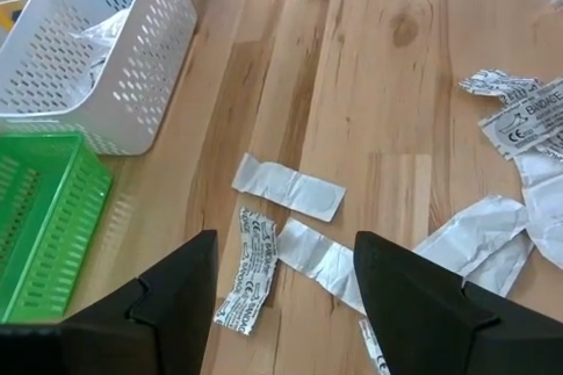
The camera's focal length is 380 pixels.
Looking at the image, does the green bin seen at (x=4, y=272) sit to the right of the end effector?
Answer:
No
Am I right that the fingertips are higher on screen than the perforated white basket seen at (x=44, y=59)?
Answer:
No
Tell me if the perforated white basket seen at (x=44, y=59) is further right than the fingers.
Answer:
No
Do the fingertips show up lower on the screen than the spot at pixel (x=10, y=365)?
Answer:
No
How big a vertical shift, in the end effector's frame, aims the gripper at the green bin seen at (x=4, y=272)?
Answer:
Down 13.7 cm
